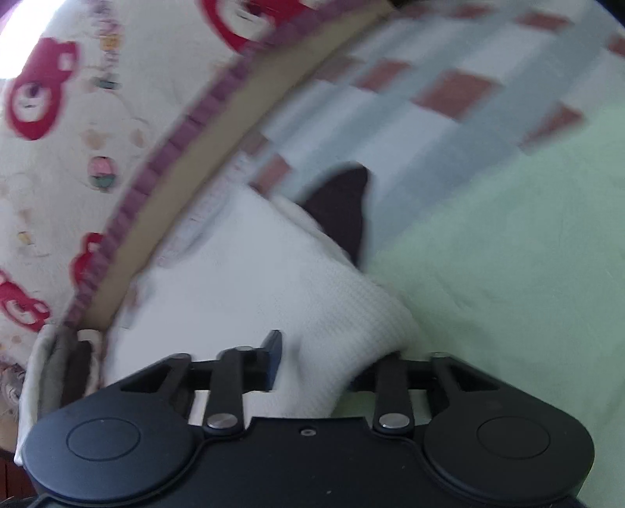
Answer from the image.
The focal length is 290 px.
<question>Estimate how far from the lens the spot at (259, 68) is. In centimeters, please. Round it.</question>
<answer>approx. 44 centimeters</answer>
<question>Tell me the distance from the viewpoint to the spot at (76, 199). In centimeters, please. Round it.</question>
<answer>approx. 46 centimeters</answer>
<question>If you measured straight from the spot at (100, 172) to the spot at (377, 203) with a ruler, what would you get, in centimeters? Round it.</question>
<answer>approx. 52 centimeters</answer>
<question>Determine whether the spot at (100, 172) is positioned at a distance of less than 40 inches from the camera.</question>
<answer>yes</answer>
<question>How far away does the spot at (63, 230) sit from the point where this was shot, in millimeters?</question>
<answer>approx. 480 millimeters</answer>
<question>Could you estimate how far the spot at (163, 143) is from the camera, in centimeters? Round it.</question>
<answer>approx. 47 centimeters</answer>
